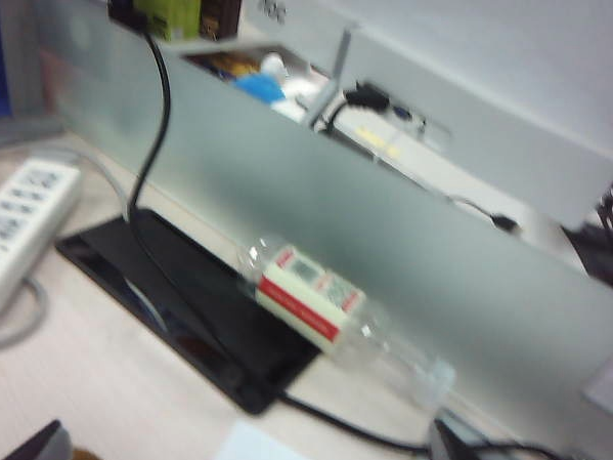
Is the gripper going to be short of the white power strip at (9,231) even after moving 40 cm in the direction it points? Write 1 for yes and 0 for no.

0

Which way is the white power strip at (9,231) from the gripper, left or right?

Left, no doubt.

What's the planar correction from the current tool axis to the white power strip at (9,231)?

It's 23.9 cm left and 11.9 cm down in the gripper's frame.

